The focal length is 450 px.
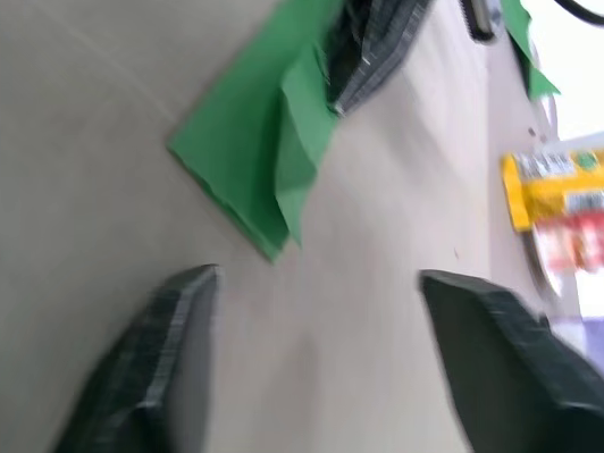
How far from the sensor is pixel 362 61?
15.3 centimetres

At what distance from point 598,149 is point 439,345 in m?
0.324

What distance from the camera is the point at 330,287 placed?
139mm

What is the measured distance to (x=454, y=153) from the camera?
0.262 meters

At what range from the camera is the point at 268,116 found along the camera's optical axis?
12.9cm

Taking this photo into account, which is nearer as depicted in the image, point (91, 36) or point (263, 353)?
point (91, 36)

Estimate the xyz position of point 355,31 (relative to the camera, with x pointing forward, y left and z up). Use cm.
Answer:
(15.3, -1.8, 6.7)

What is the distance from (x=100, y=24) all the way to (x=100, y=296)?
58 mm

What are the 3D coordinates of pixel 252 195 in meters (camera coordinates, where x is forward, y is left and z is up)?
(0.119, 0.013, 0.008)

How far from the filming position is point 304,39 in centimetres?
15.2

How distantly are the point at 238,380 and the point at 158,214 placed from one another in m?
0.042

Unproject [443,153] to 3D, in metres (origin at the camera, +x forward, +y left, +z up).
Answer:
(0.245, -0.077, 0.040)

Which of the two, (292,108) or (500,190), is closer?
(292,108)

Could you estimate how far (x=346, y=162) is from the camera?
0.162 metres

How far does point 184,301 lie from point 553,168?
0.352 meters

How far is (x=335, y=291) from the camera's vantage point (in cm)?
14.1

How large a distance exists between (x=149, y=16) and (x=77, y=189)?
4.7cm

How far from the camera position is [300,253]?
0.428ft

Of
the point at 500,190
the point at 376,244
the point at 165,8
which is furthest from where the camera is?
the point at 500,190

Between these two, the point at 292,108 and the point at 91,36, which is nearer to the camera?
the point at 91,36

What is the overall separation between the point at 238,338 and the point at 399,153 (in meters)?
0.125

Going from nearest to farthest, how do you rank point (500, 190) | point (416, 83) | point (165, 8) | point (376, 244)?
point (165, 8) → point (376, 244) → point (416, 83) → point (500, 190)

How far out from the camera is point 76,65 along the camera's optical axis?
0.087 metres
